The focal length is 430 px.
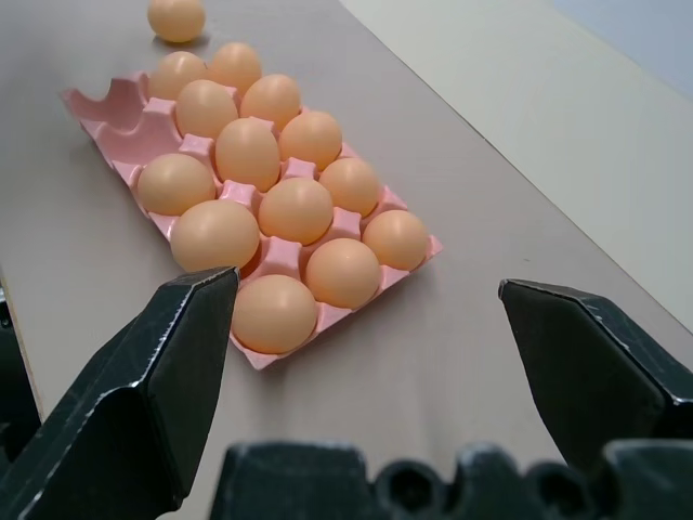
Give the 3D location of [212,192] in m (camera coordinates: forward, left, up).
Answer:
(0.246, 0.074, 0.038)

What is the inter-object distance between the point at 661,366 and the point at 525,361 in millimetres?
33

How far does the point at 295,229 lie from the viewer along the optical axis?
23.8 centimetres

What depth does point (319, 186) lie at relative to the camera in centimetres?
24.8

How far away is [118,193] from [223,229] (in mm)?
100

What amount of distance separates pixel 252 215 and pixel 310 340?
8.0 cm

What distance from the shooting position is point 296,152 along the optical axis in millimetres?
280

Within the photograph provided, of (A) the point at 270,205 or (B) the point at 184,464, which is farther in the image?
(A) the point at 270,205

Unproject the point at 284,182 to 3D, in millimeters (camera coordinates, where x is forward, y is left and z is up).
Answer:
(248, 33, 44)

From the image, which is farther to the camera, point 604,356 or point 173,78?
point 173,78

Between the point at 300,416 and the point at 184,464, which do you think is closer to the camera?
the point at 184,464

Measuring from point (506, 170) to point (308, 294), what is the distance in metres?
0.24

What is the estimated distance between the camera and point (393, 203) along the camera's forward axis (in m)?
0.28

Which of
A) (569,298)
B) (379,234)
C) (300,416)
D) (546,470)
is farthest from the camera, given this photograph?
(379,234)

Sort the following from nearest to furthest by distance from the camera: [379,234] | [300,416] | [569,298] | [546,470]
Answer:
1. [546,470]
2. [569,298]
3. [300,416]
4. [379,234]

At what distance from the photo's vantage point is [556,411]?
0.08 meters

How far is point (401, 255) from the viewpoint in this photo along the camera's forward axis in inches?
9.62

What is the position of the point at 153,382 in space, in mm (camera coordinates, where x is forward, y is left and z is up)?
(58, 26, -17)

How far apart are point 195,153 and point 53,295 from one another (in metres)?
0.11

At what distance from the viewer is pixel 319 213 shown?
9.54 inches

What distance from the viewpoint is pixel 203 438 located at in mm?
75

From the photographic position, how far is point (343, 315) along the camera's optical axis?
21.8 cm

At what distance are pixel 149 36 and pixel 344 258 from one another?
12.52 inches
